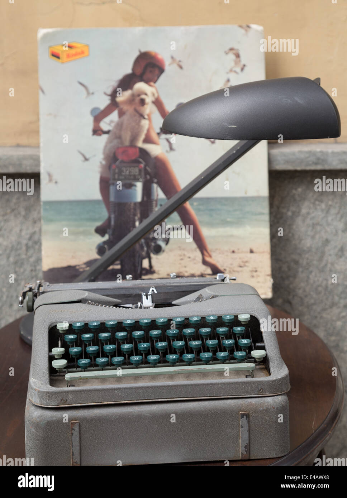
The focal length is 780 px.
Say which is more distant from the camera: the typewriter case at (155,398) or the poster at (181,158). the poster
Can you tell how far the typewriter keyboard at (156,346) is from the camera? 89.1 centimetres
